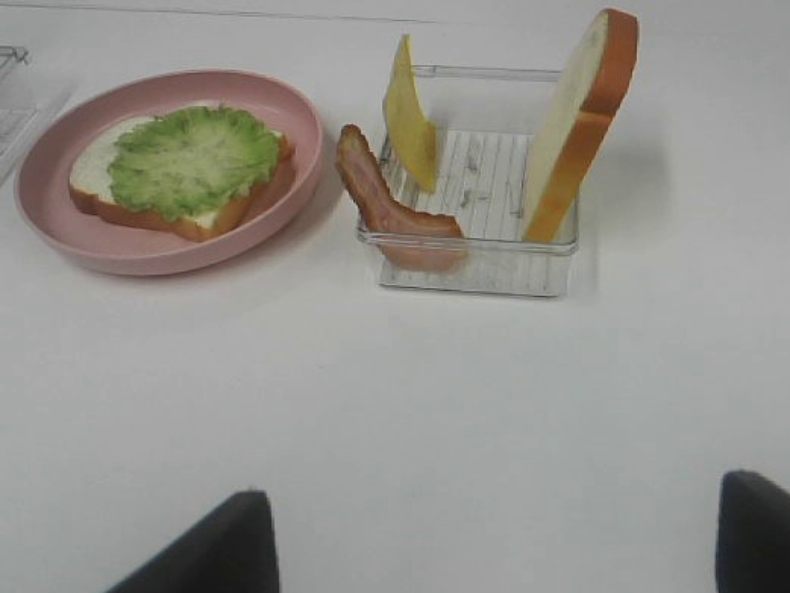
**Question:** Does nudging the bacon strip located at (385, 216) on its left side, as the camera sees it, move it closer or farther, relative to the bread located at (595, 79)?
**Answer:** closer

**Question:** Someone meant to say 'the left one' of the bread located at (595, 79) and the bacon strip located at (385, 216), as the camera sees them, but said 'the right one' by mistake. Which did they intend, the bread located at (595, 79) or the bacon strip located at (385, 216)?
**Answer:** the bacon strip

